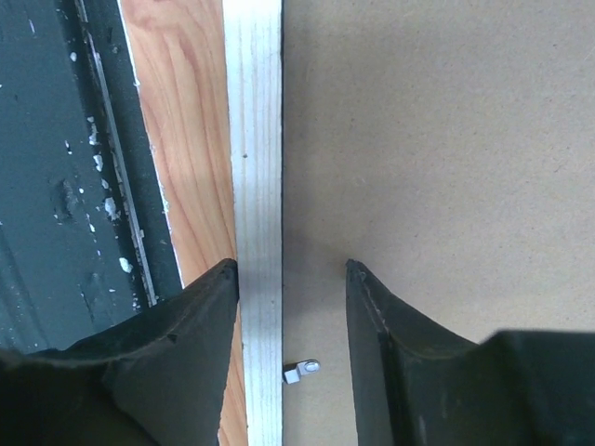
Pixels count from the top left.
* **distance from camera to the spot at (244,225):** 0.13 m
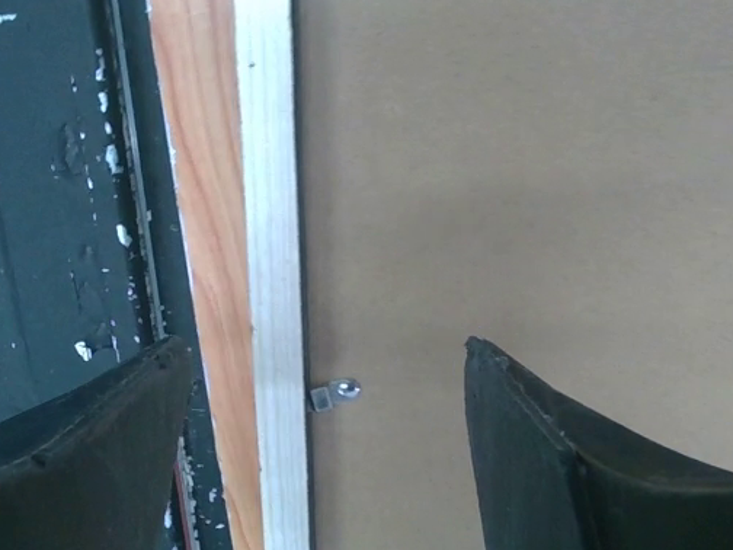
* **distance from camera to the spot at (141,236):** 0.20 m
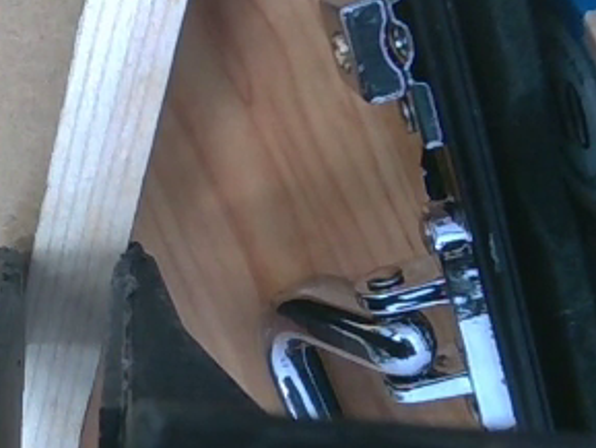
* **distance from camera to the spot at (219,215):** 0.16 m
